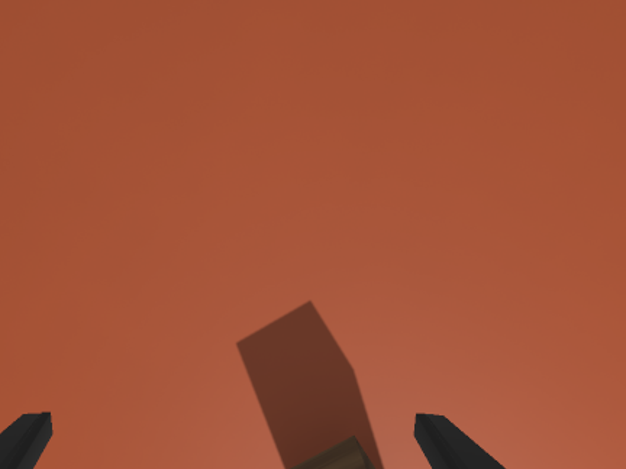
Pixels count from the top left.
- measured depth of the spot at (326, 285): 20cm
- measured depth of the spot at (271, 197): 19cm
- measured depth of the spot at (139, 9): 17cm
- measured depth of the spot at (432, 87): 19cm
- measured depth of the spot at (28, 349): 19cm
- measured depth of the spot at (9, 398): 19cm
